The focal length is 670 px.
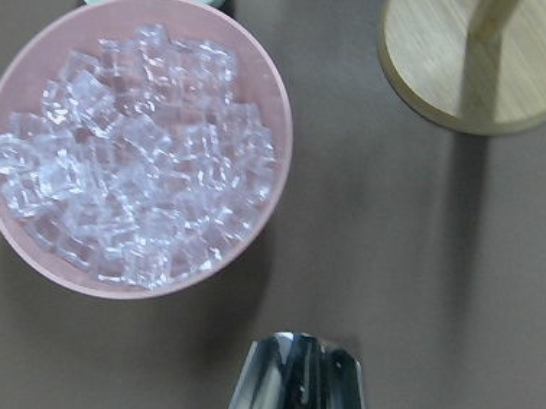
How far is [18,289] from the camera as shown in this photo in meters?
0.486

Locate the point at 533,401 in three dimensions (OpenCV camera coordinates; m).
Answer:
(0.165, 0.125, 0.454)

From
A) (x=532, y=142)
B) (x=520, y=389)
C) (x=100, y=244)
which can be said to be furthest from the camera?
(x=532, y=142)

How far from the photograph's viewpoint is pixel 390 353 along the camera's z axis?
46.5 centimetres

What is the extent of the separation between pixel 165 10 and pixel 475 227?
26.1cm

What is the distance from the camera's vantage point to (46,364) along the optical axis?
0.472 meters

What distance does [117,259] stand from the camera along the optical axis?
1.387 ft

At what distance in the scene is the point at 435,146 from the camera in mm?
497

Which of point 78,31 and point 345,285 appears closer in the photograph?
point 78,31

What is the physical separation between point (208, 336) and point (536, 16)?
0.334m

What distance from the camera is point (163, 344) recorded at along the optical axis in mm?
472

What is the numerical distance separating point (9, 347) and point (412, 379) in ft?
0.930

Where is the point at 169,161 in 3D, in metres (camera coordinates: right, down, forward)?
(-0.071, -0.030, 0.456)

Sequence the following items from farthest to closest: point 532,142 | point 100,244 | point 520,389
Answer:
point 532,142, point 520,389, point 100,244

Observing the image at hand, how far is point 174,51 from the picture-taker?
1.494 ft

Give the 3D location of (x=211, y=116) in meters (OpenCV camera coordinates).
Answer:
(-0.043, -0.061, 0.461)

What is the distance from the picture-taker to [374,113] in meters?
0.505

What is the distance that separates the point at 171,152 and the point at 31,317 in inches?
6.37

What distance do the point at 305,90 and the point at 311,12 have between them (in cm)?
6.7

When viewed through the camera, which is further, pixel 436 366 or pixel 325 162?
pixel 325 162

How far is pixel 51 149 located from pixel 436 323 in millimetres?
285

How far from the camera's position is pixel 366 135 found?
0.501 metres
